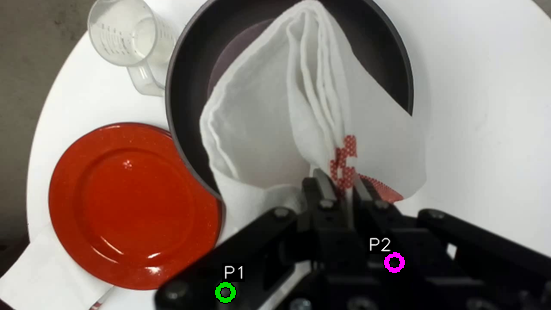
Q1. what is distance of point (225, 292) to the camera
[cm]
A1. 8.4

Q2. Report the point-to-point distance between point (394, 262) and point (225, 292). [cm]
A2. 5.5

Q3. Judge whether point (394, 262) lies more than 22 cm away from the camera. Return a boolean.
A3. false

